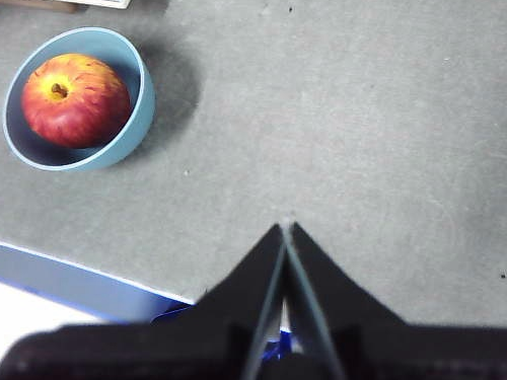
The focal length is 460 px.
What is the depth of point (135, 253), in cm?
36.3
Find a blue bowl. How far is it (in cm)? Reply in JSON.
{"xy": [102, 44], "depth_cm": 38.2}
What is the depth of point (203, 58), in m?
0.407
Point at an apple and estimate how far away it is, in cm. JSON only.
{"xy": [75, 104], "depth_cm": 34.2}
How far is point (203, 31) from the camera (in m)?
0.416
